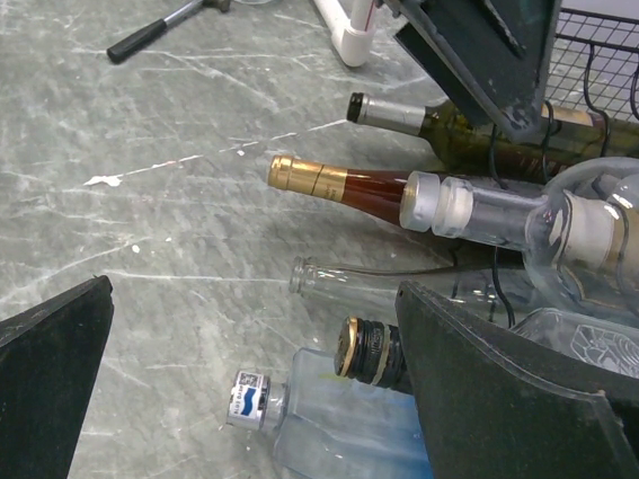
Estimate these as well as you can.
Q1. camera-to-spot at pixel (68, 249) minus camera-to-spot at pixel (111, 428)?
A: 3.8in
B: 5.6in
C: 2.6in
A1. C

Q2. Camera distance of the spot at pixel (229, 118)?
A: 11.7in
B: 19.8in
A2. B

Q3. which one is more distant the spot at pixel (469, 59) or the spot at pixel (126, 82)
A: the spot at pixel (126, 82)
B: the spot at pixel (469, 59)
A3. A

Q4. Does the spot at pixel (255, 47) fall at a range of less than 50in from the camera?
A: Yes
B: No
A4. A

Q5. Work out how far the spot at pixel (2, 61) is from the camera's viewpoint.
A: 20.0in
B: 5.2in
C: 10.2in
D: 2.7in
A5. A

